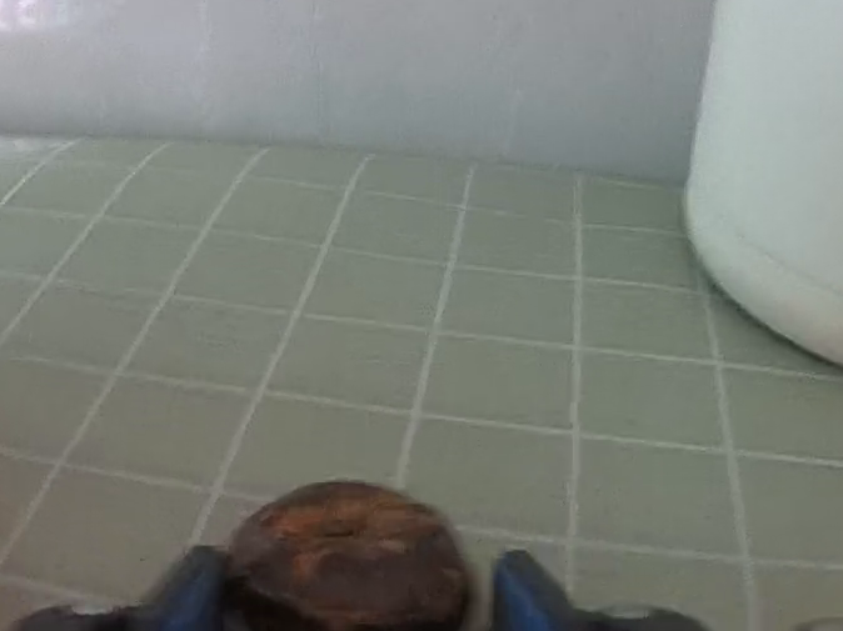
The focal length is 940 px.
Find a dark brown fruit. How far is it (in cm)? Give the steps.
Location: (339, 571)
Opposite edges: (230, 574), (468, 574)
Size in the image = 468 - 230 = 238 px
Real size ≈ 3.4 cm
Depth = focal length * real size / size in the image = 940 * 3.4 / 238 = 13.4 cm
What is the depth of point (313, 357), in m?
0.226
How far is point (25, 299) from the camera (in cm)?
24.4
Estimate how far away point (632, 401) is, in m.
0.213
